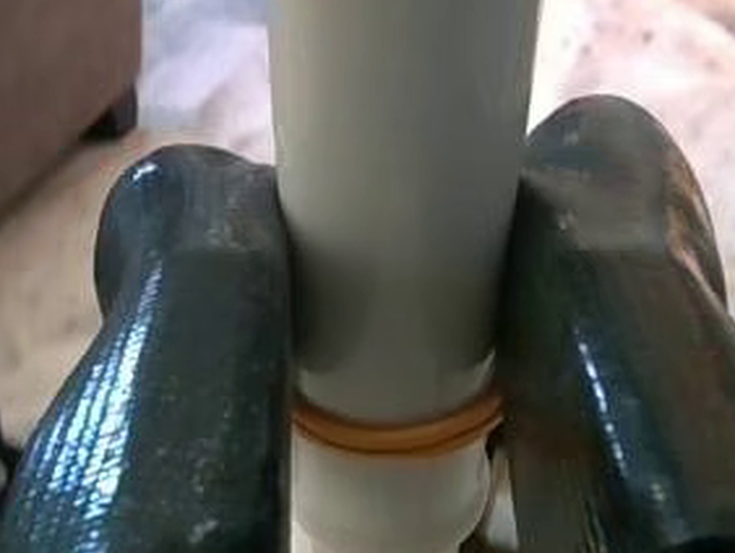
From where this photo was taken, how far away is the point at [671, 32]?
~157.7 centimeters.

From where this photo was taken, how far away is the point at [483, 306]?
~9.3 centimeters.

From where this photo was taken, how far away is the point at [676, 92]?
~145.7 centimeters.

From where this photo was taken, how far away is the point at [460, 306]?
~9.1 centimeters.

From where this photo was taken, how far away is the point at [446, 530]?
~11.3 centimeters.

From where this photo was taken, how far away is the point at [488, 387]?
~10.2 centimeters.

